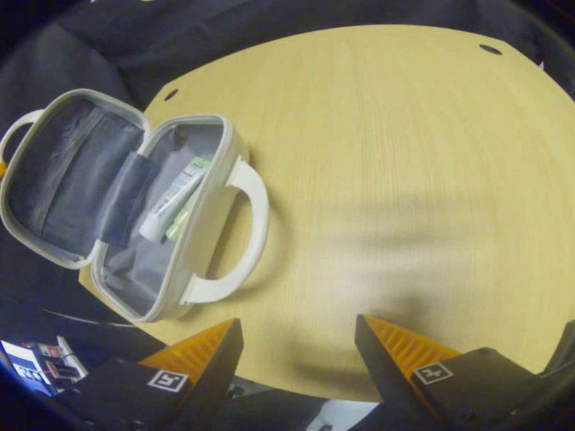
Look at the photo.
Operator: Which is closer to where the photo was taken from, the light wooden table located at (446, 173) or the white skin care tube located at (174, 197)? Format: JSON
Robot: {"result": "light wooden table"}
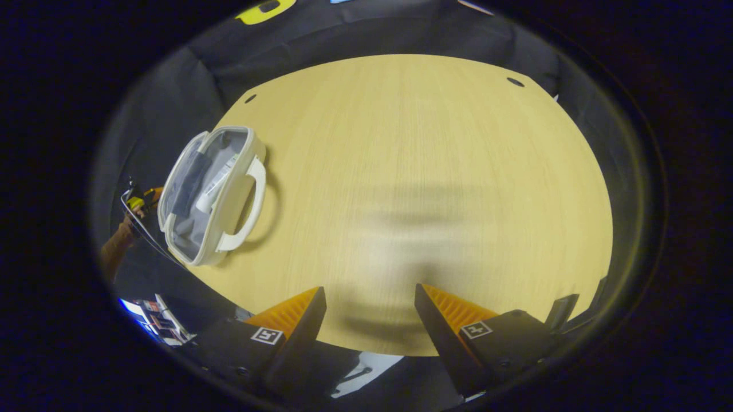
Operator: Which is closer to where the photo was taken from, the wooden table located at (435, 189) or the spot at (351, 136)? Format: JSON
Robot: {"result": "wooden table located at (435, 189)"}
